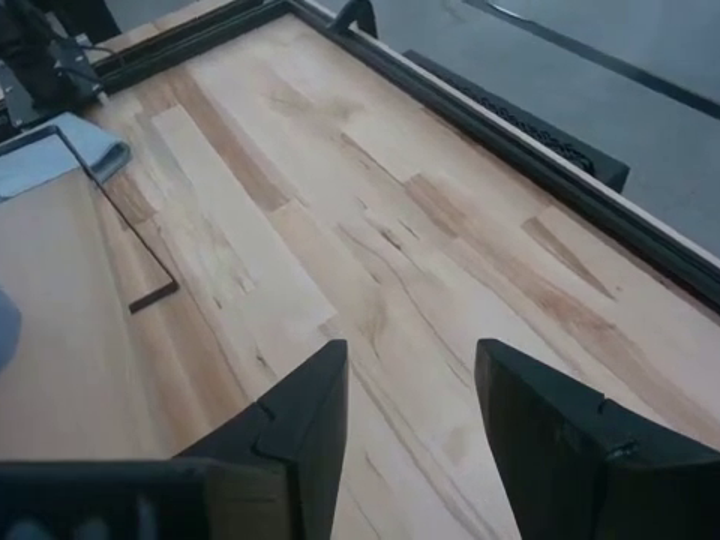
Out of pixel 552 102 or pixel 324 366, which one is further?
pixel 552 102

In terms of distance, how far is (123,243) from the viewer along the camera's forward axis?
0.51 meters

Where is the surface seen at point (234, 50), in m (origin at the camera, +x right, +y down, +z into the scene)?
(-0.185, -0.324, 0.719)

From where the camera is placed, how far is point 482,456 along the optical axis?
325mm

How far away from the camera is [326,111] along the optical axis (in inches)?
23.24

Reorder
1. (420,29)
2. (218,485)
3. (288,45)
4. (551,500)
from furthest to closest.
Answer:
(420,29) > (288,45) > (551,500) > (218,485)

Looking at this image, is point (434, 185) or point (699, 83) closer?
point (434, 185)

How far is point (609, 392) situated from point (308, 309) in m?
0.24

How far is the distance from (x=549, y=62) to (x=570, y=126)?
1.471ft

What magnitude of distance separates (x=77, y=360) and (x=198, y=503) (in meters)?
0.24

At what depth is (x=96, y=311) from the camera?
0.846ft

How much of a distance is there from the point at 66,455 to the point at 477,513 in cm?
23.5

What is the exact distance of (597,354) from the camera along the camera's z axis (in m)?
0.35

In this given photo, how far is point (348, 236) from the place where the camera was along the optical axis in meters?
0.46

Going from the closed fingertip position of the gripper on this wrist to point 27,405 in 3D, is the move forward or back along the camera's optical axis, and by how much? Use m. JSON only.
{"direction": "forward", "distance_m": 0.120}

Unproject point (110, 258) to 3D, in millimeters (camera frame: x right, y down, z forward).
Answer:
(-146, -7, 285)

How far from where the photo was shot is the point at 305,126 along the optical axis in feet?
1.90

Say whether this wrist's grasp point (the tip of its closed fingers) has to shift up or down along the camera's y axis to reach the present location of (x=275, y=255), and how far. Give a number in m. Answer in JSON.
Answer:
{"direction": "up", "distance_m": 0.033}

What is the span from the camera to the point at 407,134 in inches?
21.31

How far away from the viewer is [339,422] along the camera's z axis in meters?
0.09

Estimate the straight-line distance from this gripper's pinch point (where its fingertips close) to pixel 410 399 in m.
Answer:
0.26

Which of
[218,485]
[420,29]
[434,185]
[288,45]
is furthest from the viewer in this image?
[420,29]

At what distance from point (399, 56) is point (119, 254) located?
1.338 feet

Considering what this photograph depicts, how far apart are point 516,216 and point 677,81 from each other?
1.95 m

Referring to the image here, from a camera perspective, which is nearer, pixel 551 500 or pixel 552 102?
pixel 551 500

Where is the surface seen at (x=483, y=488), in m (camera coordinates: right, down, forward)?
(0.080, 0.142, 0.313)

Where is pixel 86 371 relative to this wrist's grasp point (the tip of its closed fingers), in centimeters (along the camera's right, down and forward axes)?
(-14.5, 3.0, 12.7)
